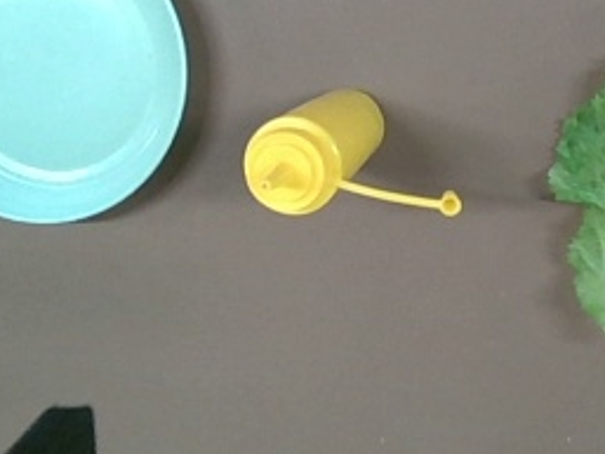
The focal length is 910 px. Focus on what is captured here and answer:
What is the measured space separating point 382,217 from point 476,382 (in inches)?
4.86

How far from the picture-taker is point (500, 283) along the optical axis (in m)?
0.576

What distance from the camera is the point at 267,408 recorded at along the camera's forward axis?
24.99 inches

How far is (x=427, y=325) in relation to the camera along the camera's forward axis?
594 mm

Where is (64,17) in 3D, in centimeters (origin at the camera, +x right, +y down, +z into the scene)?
(-14.9, -13.3, 58.9)

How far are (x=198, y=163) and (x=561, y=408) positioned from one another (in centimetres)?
28.1

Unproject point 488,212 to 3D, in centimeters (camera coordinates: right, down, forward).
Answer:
(11.7, -0.9, 56.6)

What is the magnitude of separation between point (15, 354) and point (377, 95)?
0.310m

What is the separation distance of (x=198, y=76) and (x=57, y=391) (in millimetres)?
242

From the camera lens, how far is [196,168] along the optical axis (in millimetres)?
603

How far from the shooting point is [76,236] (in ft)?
2.083

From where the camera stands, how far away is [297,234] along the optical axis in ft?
1.963

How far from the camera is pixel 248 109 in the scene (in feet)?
1.917

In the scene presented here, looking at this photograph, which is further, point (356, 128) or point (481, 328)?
point (481, 328)

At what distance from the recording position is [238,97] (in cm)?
58.4

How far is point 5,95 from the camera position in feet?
2.006

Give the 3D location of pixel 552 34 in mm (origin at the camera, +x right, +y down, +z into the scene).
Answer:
(150, -116, 528)

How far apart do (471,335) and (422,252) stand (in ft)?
0.204

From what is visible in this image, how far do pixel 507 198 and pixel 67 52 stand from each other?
0.294 metres
